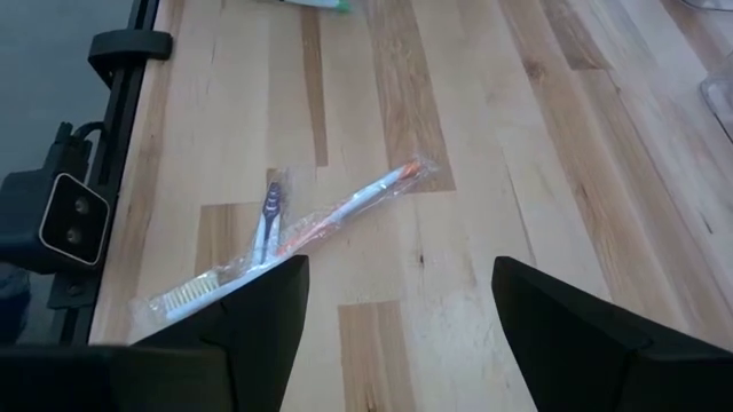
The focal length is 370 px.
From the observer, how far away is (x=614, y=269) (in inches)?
9.75

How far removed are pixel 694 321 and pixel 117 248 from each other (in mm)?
369

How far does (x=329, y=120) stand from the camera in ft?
0.940

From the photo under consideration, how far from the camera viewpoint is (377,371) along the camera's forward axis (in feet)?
0.689

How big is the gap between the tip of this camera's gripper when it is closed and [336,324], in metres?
0.125

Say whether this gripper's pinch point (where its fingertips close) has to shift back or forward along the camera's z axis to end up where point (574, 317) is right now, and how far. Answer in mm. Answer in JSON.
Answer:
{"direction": "back", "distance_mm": 39}

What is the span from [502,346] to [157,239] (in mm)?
224

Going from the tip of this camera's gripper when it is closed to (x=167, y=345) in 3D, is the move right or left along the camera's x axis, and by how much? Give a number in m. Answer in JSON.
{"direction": "left", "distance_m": 0.041}

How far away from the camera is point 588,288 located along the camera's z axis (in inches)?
9.46

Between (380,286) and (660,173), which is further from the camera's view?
(660,173)

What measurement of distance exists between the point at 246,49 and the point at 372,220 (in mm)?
189

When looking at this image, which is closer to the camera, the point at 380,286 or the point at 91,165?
the point at 380,286

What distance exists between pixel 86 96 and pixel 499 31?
1.226 ft

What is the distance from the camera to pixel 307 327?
0.218 metres

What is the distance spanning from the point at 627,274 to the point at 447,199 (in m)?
0.129

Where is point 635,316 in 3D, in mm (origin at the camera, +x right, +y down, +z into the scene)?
(50, 20, 69)

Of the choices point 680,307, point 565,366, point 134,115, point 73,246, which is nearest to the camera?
point 565,366

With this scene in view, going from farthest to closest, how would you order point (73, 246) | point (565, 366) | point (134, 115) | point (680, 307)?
point (134, 115) → point (680, 307) → point (73, 246) → point (565, 366)

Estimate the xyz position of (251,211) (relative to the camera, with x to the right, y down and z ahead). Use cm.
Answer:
(-7.7, 0.2, 24.9)

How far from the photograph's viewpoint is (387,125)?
0.288m

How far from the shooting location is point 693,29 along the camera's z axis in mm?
366

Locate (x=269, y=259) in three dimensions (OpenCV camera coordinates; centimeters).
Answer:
(-6.0, 3.2, 23.1)

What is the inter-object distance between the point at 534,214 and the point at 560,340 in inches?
8.06

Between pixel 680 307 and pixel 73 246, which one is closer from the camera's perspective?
pixel 73 246

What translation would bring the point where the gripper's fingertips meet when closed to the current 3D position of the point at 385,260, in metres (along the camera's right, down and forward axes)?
(0.001, 0.015, 0.131)

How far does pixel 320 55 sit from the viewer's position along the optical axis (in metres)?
0.317

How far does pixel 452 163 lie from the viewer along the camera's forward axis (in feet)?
0.908
